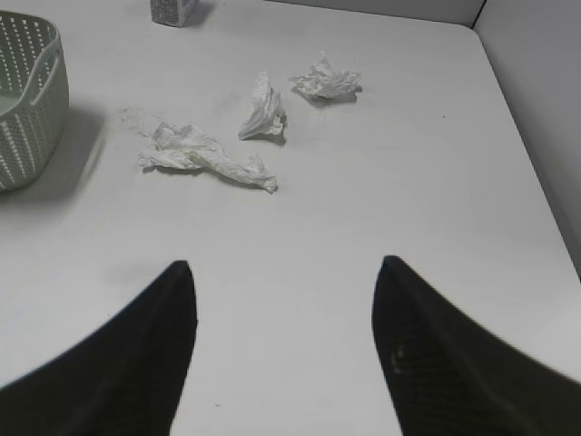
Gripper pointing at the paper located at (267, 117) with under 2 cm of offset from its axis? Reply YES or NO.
NO
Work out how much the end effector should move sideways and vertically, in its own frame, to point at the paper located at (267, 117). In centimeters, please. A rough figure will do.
1 cm to the left, 4 cm down
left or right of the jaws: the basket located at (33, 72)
left
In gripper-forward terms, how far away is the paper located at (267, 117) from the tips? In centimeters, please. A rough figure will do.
34 cm
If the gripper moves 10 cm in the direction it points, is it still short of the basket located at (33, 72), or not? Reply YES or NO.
YES
